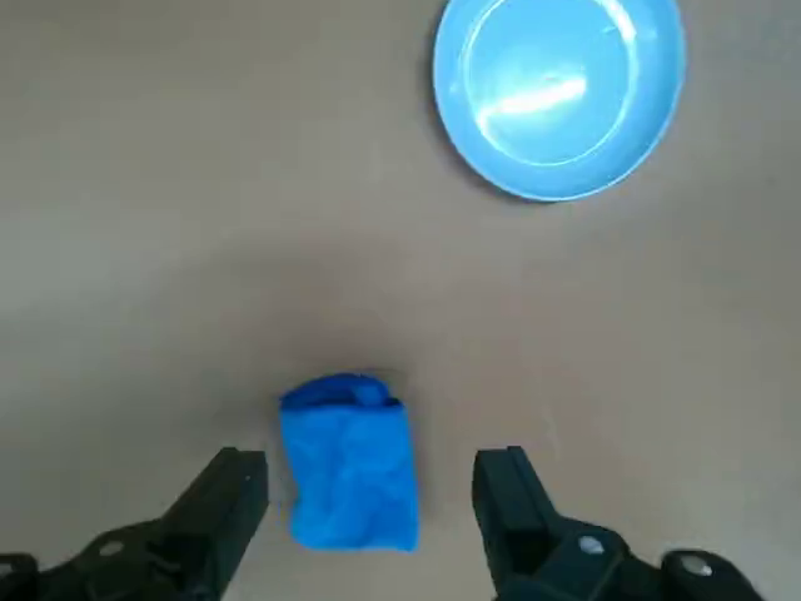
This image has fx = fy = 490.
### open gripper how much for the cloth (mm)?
approx. 106 mm

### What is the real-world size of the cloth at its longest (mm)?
approx. 162 mm

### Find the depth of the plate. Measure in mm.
approx. 392 mm

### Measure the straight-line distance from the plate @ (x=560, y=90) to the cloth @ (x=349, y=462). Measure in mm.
approx. 354 mm

